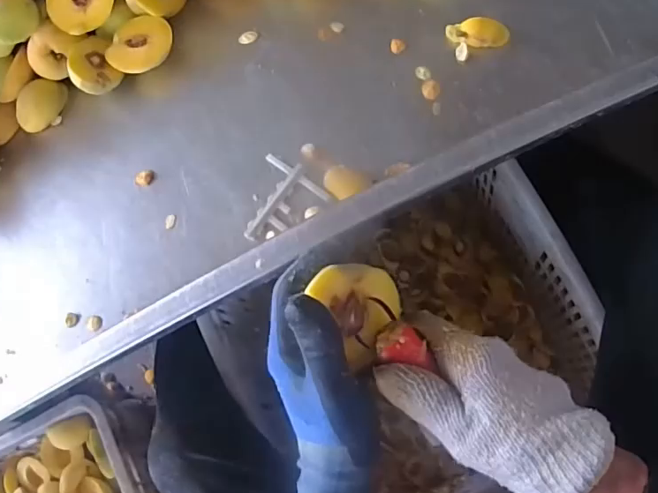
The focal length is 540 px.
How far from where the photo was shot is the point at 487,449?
274mm

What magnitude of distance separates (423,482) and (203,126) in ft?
1.822

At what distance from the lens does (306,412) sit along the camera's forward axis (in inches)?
11.80

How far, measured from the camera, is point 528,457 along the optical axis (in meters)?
0.265

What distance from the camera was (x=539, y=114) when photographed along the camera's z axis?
34.4 centimetres

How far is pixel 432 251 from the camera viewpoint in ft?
2.430

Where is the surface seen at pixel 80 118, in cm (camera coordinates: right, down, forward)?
(-25.7, -13.9, 51.2)

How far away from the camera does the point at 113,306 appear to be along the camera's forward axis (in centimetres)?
44.1

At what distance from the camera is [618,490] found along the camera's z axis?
0.849 feet

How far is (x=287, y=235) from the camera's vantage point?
0.365 meters

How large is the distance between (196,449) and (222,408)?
0.064 metres

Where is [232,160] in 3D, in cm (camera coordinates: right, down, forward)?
(-8.0, -7.3, 44.6)

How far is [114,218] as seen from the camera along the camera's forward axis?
0.464 m

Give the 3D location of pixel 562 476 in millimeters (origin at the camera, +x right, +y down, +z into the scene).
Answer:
(129, 123, 256)

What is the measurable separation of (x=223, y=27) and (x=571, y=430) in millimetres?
457
